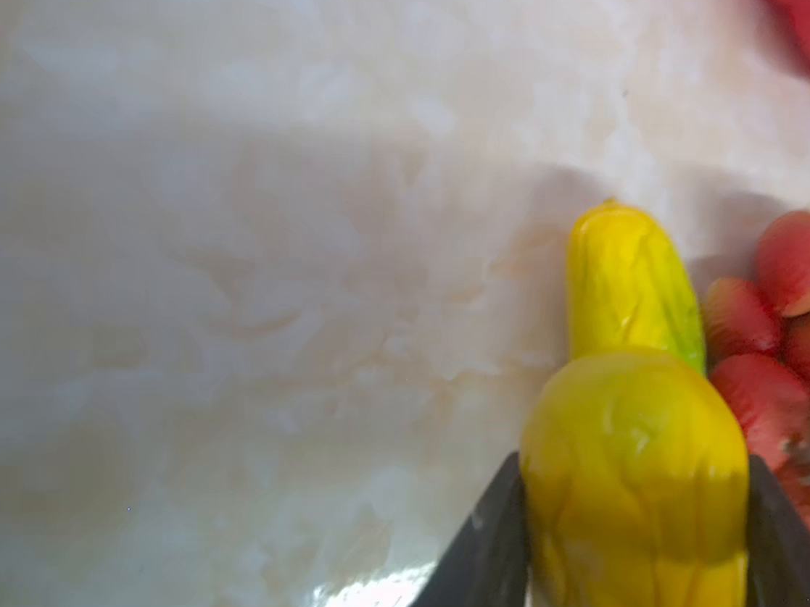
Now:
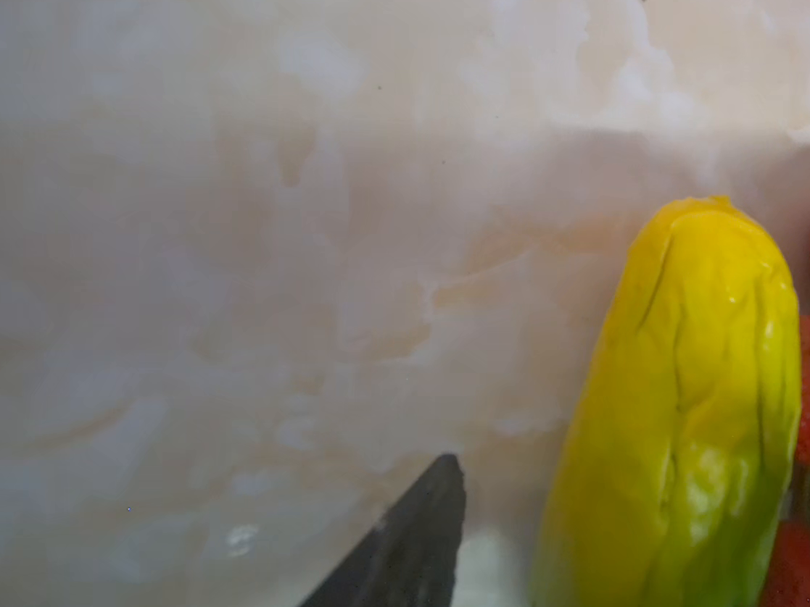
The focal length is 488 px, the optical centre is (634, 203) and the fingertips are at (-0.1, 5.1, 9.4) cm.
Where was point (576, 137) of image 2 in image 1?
[581, 175]
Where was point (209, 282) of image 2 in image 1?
[354, 241]
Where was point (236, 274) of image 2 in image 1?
[371, 238]
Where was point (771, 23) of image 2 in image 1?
[703, 116]
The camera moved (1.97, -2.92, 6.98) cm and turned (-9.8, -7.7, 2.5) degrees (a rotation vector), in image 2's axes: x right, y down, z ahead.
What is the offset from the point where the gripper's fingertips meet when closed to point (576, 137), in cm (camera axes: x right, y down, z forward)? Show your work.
Match in image 1: (581, 175)
Lens distortion: small
With the camera's turn undone = (581, 175) rotated by (9.8, 7.7, -2.5) degrees = (643, 91)
Disparity in x = 643 − 576 = 67 px
Pixels from centre = 643 − 634 = 9 px
Depth = (focal length × move right − pixels from centre × move ahead) / disparity = (488 × 1.97 − 9 × 6.98) / 67 = (961.36 − 62.82) / 67 = 898.54 / 67 = 13.4 cm
Right of the camera = (x − centre x) × depth / focal length = (576 − 634) × 13.4 / 488 = -1.6 cm
Down from the camera = (y − centre y) × depth / focal length = (137 − 203) × 13.4 / 488 = -1.8 cm
Offset = (right, down, depth) − fingertips = (-1.6, -1.8, 13.4) − (-0.1, 5.1, 9.4) = (-1.5, -6.9, 4.0) cm
Between the fingers? no
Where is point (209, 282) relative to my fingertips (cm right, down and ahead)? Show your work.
Match in image 1: (354, 241)
Lens distortion: small
With the camera's turn undone = (354, 241) rotated by (9.8, 7.7, -2.5) degrees = (436, 168)
Disparity in x = 436 − 209 = 227 px
Pixels from centre = 436 − 634 = -198 px
Depth = (focal length × move right − pixels from centre × move ahead) / disparity = (488 × 1.97 − (-198) × 6.98) / 227 = (961.36 − (-1382.04)) / 227 = 2343.4 / 227 = 10.3 cm
Right of the camera = (x − centre x) × depth / focal length = (209 − 634) × 10.3 / 488 = -9.0 cm
Down from the camera = (y − centre y) × depth / focal length = (282 − 203) × 10.3 / 488 = 1.7 cm
Offset = (right, down, depth) − fingertips = (-9.0, 1.7, 10.3) − (-0.1, 5.1, 9.4) = (-8.9, -3.4, 0.9) cm
Between the fingers? no
